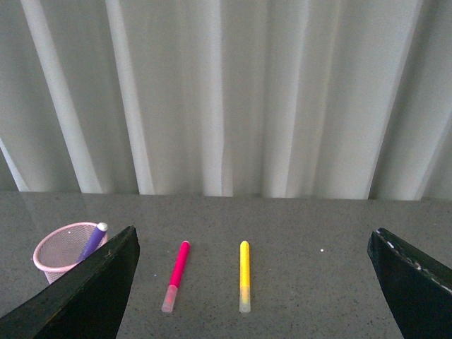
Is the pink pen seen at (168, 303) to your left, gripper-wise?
Yes
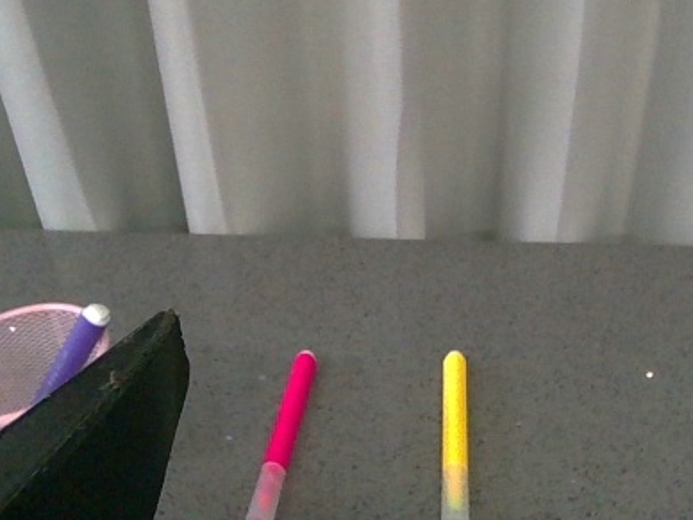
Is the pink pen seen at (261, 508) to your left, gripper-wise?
Yes
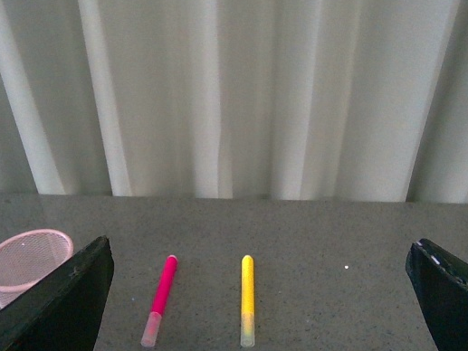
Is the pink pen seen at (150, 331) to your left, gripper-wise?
Yes
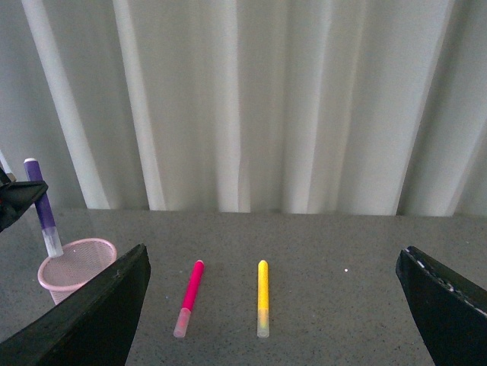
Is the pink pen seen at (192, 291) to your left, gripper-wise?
Yes
